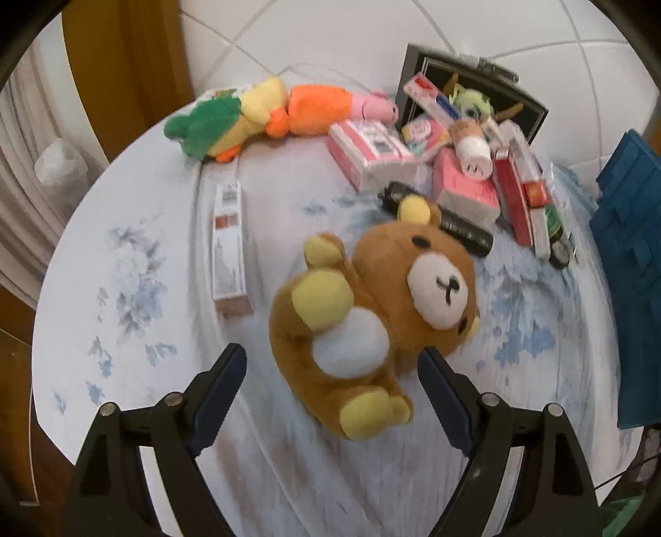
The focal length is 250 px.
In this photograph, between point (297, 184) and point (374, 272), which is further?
point (297, 184)

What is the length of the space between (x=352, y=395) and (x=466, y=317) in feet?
0.326

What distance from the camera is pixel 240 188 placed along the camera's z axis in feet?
0.827

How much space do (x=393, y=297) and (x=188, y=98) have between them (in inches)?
30.66

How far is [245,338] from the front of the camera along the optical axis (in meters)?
0.221

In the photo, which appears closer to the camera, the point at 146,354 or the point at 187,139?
the point at 146,354

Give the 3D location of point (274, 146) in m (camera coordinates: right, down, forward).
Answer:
(-0.087, -0.215, 0.365)

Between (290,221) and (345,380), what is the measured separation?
0.201 meters

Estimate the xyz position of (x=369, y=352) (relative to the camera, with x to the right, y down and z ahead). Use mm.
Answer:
(25, 44, 147)

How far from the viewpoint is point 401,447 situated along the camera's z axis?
18.4 centimetres

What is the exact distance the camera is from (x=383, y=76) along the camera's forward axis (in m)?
0.477

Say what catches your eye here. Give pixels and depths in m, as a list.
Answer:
- flowered tablecloth (136, 298): 0.232 m
- pink pack (467, 194): 0.269 m
- narrow box (227, 248): 0.216 m
- brown teddy bear (380, 310): 0.161 m
- black case (475, 87): 0.277 m
- black tube (455, 227): 0.274 m

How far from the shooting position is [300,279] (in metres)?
0.121

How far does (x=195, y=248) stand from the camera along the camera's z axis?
26.4cm

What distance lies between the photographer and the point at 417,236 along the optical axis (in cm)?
17.4

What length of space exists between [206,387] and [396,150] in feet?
1.050

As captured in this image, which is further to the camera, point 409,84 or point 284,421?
point 409,84

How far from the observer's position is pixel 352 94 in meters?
0.336
